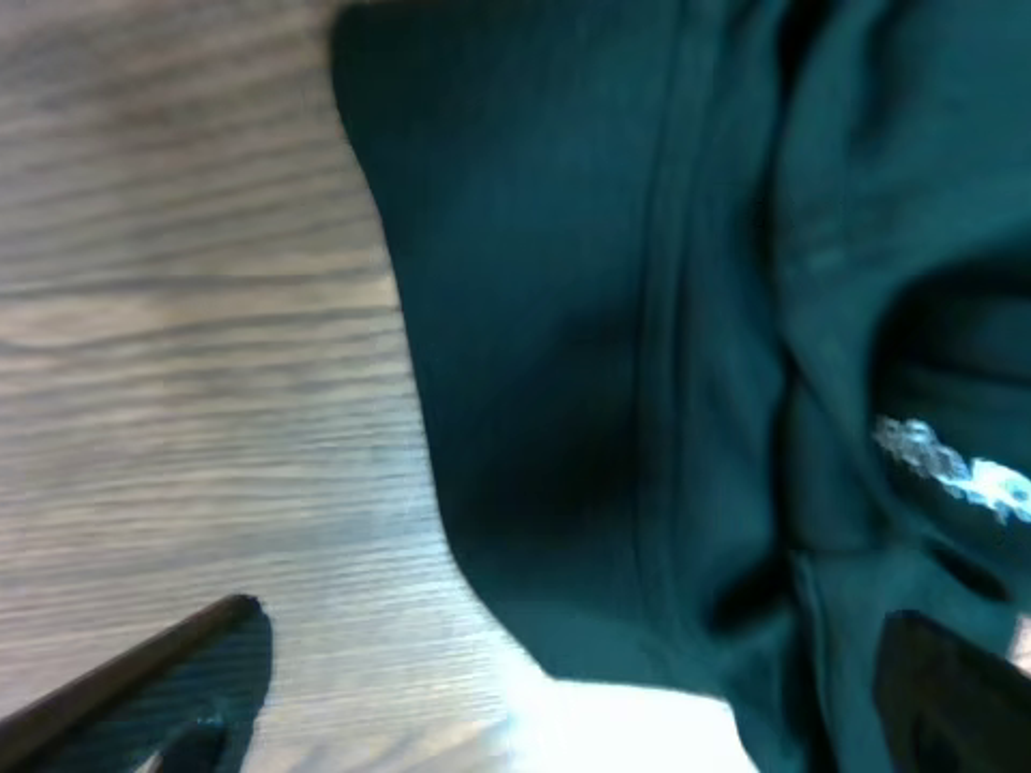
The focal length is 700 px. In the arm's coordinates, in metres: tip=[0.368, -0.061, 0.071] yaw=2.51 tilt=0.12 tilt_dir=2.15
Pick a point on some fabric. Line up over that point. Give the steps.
Fabric: pixel (825, 245)
Where the gripper would land: (539, 381)
Offset right in the image: about 0.052 m
Offset up in the image: about 0.038 m
Image right, in the arm's axes = (cos(yaw), sin(yaw)) = (cos(2.51), sin(2.51)) = (-0.807, 0.590)
Image up, in the arm's axes = (-sin(yaw), cos(yaw)) = (-0.590, -0.807)
Move = offset right * image right + offset up * image up = 0.052 * (-0.807, 0.590) + 0.038 * (-0.590, -0.807) = (-0.064, 0.000) m
New position = tip + move = (0.368, -0.061) + (-0.064, 0.000) = (0.304, -0.061) m
Length of the move = sqrt((-0.064)^2 + 0.000^2) = 0.064 m
Lined up before the move (within 0.02 m)? 0.064 >= 0.02, so no
